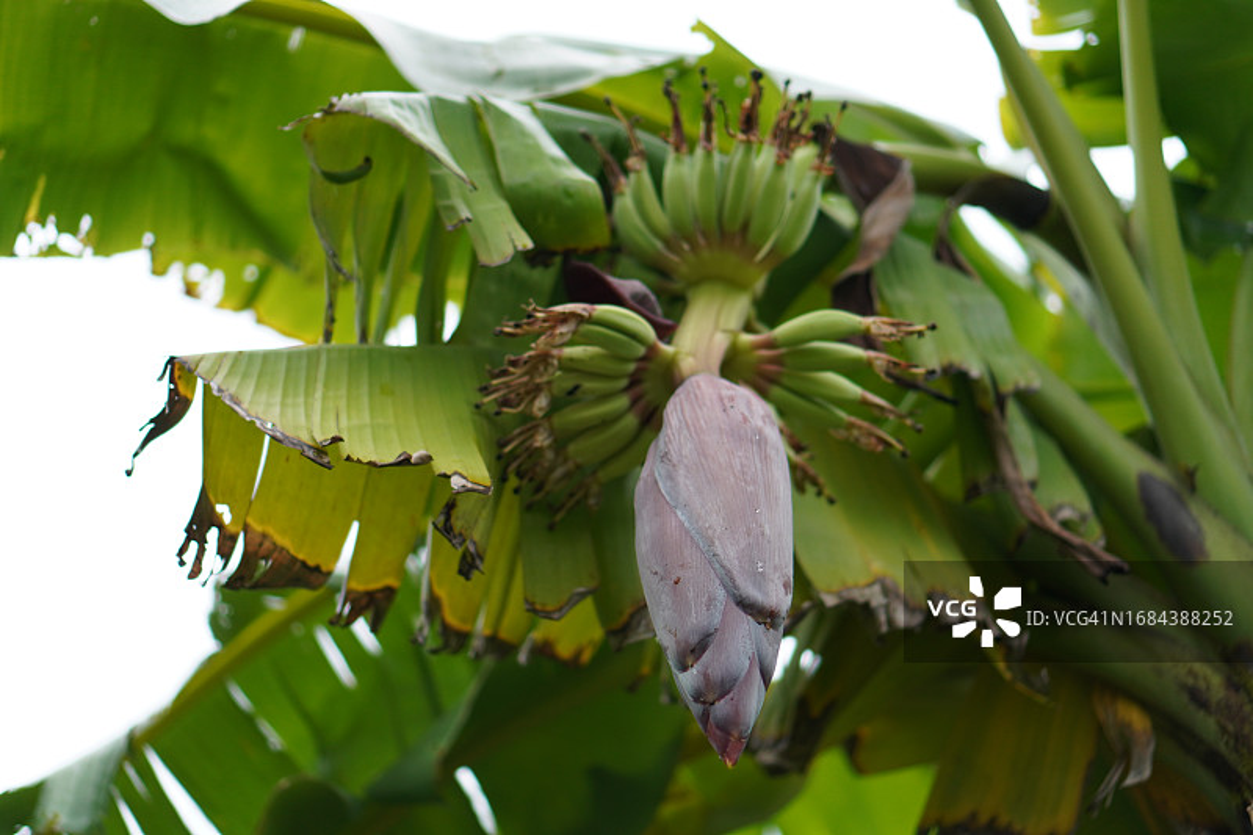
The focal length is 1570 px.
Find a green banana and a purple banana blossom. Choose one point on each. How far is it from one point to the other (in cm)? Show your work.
Green banana: pixel (840, 328), depth ≈ 116.8 cm
Purple banana blossom: pixel (718, 550), depth ≈ 97.4 cm
Offset across the image ≈ 18.0 cm
Depth offset = 116.8 - 97.4 = 19.4 cm
Straight-line distance = √(offset across the image² + depth offset²) = √(18.0² + 19.4²) = 26.5 cm
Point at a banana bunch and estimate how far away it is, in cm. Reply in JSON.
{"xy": [725, 191], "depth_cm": 124.7}
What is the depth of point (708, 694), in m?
0.95
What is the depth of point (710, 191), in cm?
124.2
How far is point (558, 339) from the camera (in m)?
1.10
